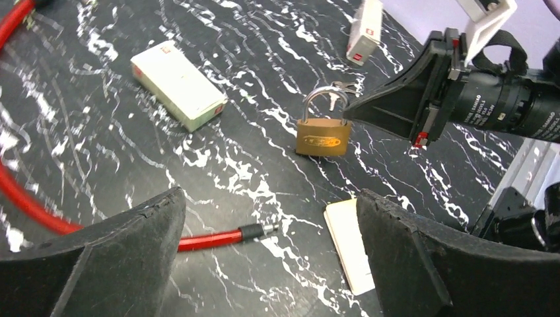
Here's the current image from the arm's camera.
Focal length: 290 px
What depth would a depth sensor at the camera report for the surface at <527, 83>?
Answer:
approx. 24.5 centimeters
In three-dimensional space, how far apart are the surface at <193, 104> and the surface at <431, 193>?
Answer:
approx. 36.6 centimeters
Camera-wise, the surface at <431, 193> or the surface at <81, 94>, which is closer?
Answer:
the surface at <81, 94>
